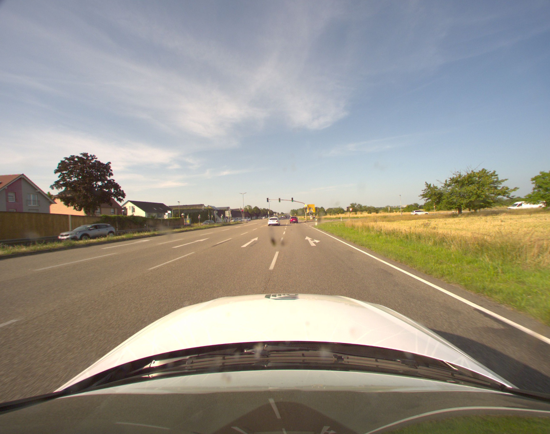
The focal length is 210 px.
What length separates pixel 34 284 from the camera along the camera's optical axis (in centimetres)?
504

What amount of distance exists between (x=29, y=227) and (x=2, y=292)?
22.1 m

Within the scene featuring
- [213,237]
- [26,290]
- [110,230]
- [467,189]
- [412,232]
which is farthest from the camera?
[467,189]

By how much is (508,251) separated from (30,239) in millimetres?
30195

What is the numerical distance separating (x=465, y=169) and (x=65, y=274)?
44475mm

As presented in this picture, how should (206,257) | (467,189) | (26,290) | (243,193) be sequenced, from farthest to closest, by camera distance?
(243,193) → (467,189) → (206,257) → (26,290)

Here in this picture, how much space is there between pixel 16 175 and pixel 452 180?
230ft

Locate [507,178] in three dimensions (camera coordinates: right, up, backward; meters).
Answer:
(31.15, 5.03, -28.02)

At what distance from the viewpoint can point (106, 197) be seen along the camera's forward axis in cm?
3110

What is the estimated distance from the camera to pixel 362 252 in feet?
26.6

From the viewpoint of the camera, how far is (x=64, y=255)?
9.21 m

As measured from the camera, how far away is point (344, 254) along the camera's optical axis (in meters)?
7.84

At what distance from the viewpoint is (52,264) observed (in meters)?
7.34

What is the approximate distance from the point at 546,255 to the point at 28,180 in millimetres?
58671

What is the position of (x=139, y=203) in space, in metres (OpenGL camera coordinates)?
(-53.30, 4.49, -78.69)

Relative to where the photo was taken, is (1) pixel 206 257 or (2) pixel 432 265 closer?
(2) pixel 432 265

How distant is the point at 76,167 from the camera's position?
2777 cm

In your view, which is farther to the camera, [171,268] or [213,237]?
[213,237]

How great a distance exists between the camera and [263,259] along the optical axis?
284 inches

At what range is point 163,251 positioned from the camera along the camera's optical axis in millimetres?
9717

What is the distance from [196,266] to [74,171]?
3411 cm

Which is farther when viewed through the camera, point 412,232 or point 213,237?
point 213,237

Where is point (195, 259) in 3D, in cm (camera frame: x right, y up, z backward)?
(-304, -157, -748)
